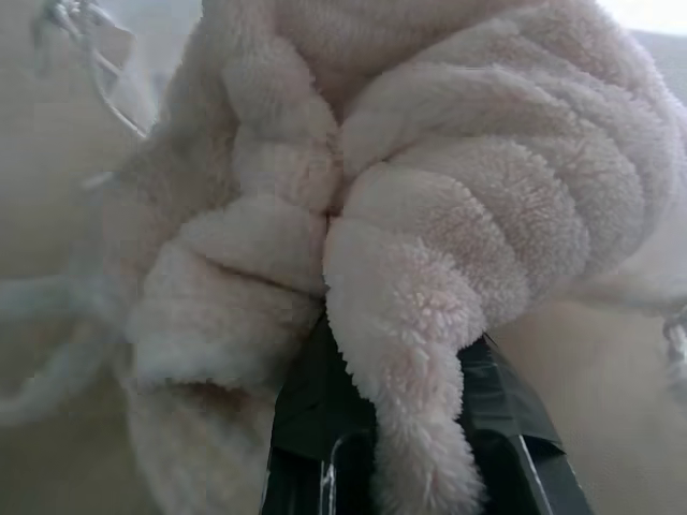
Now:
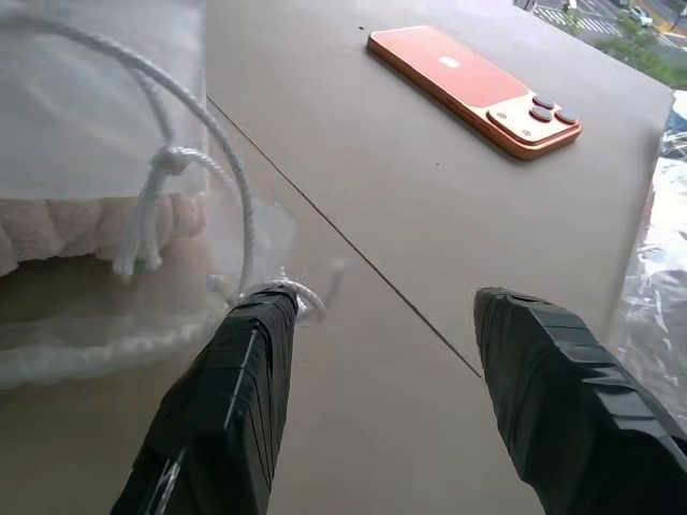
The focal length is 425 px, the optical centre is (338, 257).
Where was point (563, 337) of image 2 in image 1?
on the gripper
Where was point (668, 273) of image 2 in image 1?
out of view
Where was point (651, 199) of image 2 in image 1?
out of view
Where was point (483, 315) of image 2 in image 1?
on the gripper
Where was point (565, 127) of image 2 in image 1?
out of view
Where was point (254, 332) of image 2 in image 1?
on the gripper
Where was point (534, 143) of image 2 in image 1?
out of view
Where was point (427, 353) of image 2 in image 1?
out of view
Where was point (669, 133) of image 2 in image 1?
out of view
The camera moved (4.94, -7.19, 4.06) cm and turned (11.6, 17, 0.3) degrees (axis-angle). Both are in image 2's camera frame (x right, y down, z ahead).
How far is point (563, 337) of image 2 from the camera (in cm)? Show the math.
In image 1: it moves with the camera, so can't triangulate
Estimated depth ≈ 6.7 cm
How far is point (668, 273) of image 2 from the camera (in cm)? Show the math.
In image 1: out of view, so can't triangulate
Estimated depth ≈ 18.2 cm
